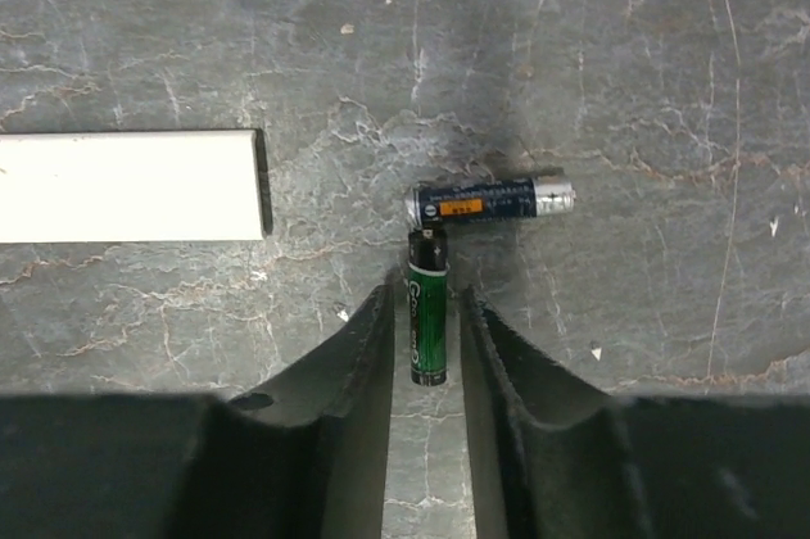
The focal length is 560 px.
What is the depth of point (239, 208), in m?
0.144
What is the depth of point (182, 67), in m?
0.137
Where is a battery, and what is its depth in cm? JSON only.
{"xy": [426, 288], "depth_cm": 14.3}
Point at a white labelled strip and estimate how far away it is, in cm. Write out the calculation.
Location: (94, 186)
Opposite edges: (75, 134), (77, 242)
Apparent size = √((77 - 75)² + (242 - 134)²) = 108 px
Actual size ≈ 2.9 cm
Distance from the camera = focal length · actual size / apparent size = 560 · 2.9 / 108 = 15.0 cm
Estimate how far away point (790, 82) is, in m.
0.135
